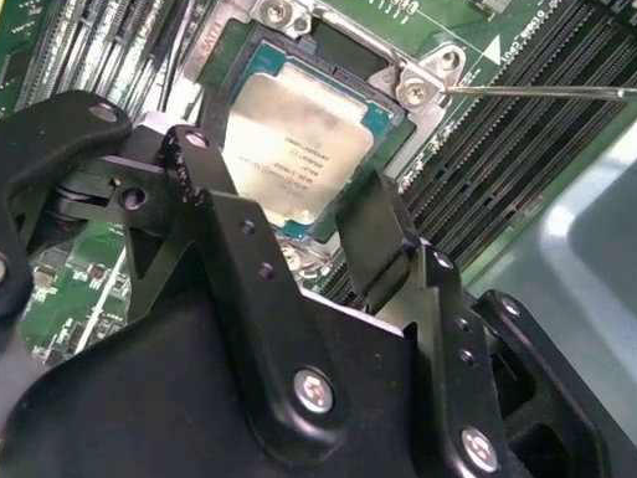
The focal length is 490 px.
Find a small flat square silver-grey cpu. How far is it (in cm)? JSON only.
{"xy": [294, 139], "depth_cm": 14.9}
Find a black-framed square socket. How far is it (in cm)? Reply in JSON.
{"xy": [345, 32], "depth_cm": 13.8}
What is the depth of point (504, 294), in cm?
11.6
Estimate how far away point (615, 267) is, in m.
0.14
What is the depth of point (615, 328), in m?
0.14
